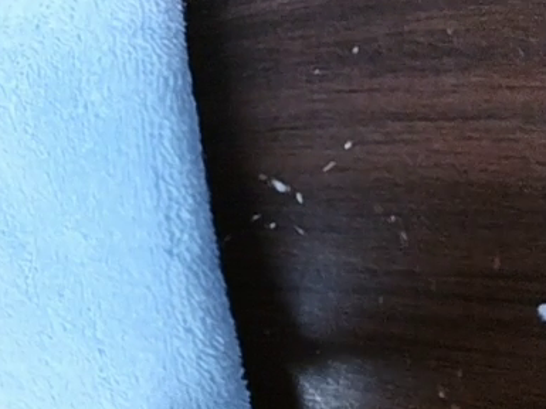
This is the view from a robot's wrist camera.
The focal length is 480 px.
Tell me how far into the scene point [453, 297] sits, measured from the camera. A rough figure will do. 86 mm
What depth would a depth sensor at the camera report for point [34, 116]? A rough figure will do. 113 mm
Report the depth difference of point [67, 132] with respect to point [481, 177]. A rough figure will do. 25 mm
Along the viewing direction, how far away is point [299, 312]? A rough figure will do. 99 mm
Compute the depth of point [152, 53] in camera coordinates. A rough figure will do. 95 mm
What is the depth value of point [199, 129]? A rough figure will do. 109 mm
How far does point [481, 177] sit from point [199, 129]? A rough figure will do. 62 mm
